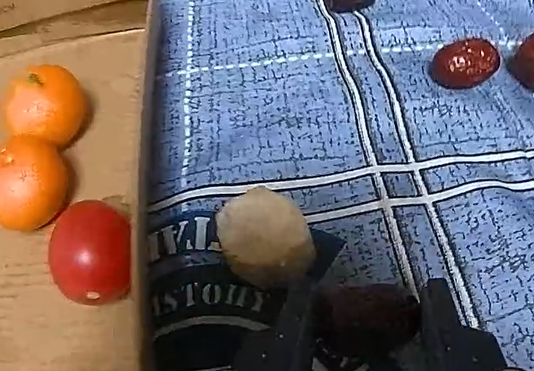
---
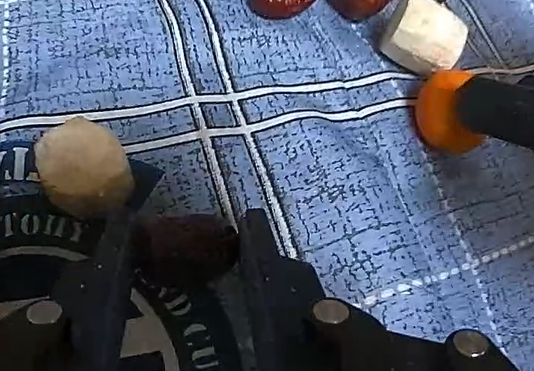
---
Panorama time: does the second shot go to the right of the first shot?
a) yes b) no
a
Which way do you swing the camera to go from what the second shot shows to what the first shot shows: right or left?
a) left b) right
a
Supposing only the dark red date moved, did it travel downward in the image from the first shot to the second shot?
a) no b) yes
a
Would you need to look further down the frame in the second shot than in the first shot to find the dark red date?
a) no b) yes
a
